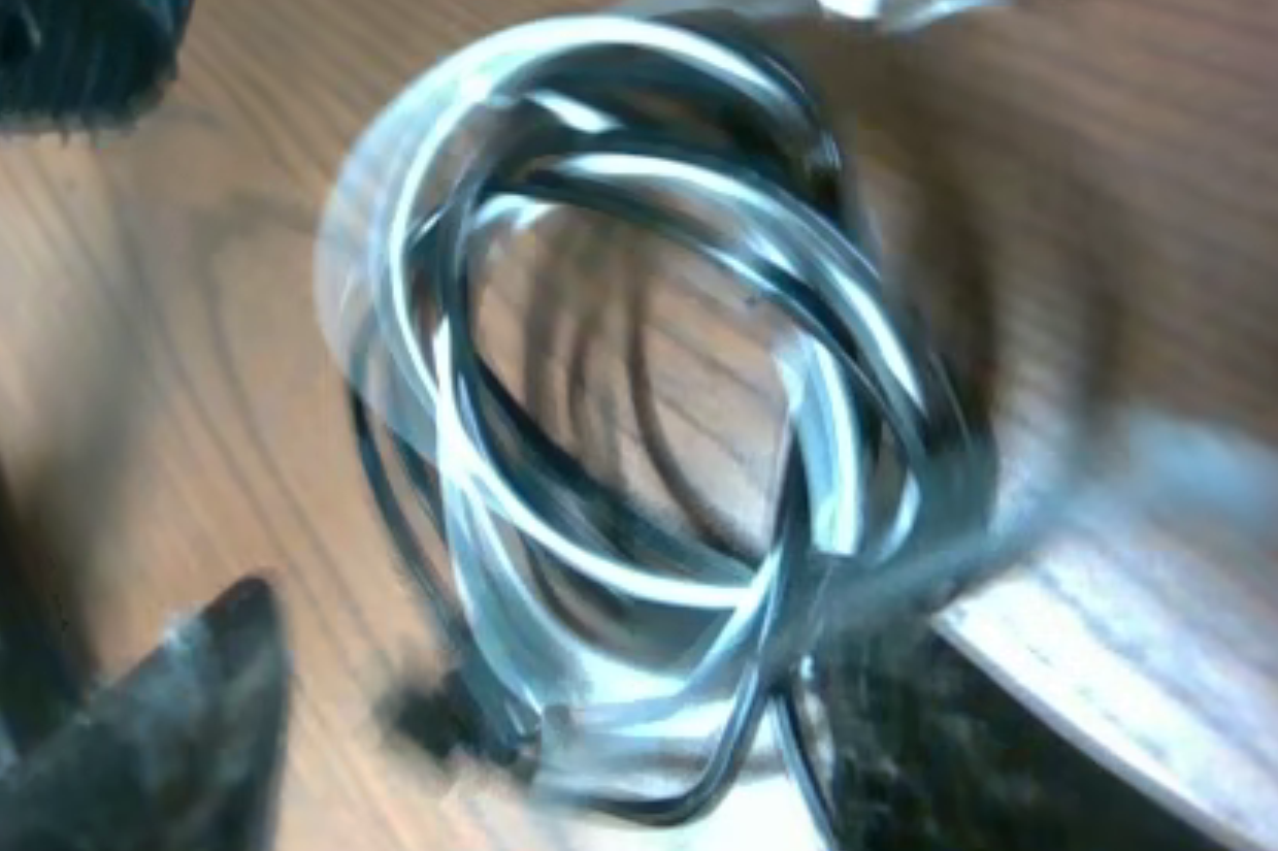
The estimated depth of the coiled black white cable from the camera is 185 mm.
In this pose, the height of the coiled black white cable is 17 mm.
